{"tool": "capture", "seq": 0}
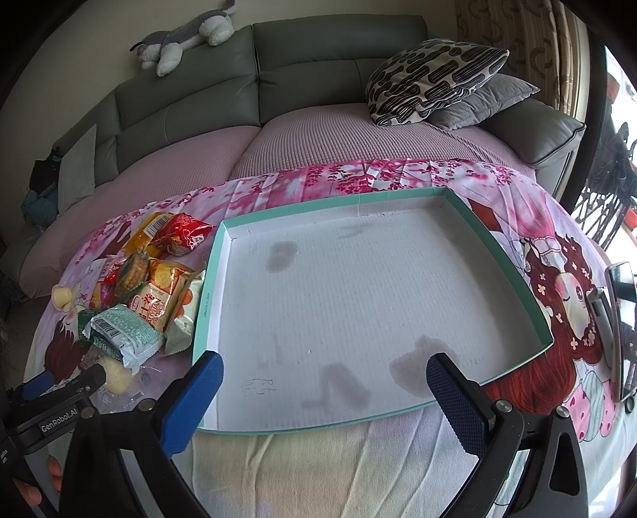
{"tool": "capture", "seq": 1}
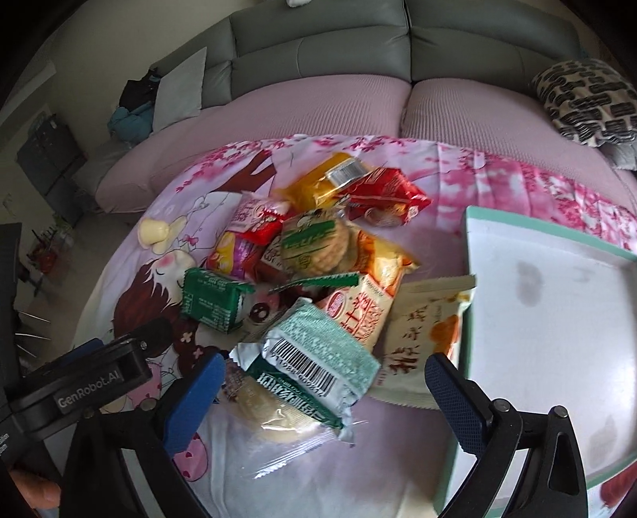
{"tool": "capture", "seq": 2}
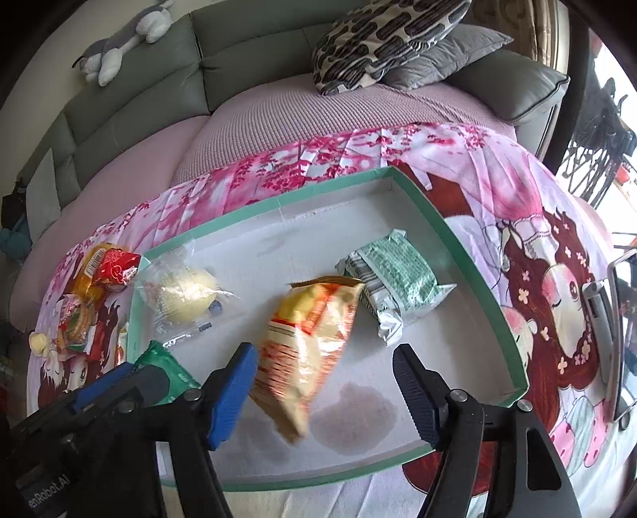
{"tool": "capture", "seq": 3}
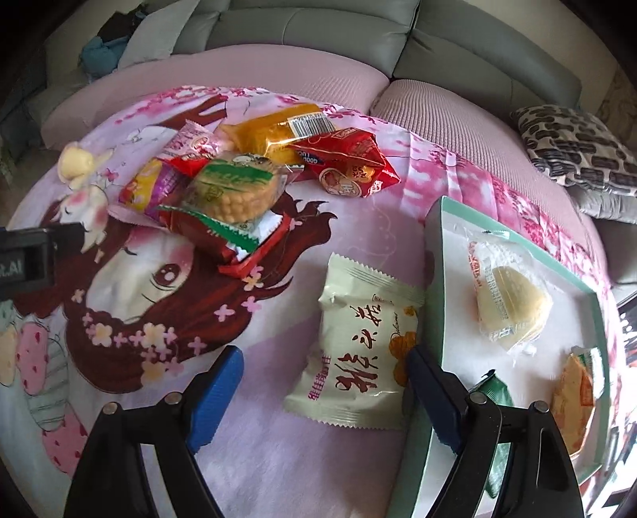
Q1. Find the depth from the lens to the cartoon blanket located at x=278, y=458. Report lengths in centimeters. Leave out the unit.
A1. 10

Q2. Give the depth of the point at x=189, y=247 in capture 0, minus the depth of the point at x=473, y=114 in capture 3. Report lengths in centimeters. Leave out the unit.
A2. -12

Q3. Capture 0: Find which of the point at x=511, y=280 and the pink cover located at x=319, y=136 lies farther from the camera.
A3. pink cover located at x=319, y=136

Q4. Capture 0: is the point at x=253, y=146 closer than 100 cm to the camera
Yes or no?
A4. Yes.

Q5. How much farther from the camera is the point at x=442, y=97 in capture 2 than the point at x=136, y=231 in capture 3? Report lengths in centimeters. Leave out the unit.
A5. 23

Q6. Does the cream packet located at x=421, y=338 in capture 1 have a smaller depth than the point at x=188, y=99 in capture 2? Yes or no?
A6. Yes.

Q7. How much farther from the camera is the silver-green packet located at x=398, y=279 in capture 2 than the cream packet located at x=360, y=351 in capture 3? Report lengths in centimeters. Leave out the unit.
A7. 5

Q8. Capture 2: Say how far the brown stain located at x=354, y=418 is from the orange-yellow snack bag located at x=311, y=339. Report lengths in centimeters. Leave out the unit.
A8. 7

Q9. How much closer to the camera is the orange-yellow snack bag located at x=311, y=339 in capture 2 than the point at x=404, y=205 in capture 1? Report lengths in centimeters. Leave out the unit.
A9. 5

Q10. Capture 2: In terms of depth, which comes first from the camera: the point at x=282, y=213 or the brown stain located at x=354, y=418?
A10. brown stain located at x=354, y=418

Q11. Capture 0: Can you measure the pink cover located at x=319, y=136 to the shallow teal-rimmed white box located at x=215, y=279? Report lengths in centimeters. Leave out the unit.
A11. 43

